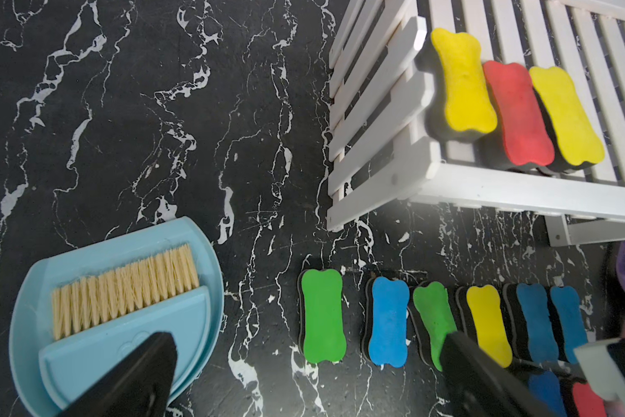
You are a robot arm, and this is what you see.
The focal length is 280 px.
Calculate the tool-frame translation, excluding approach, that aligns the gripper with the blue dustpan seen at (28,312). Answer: Go 212mm to the left and 87mm down.
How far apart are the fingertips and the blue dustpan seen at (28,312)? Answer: That's about 246mm.
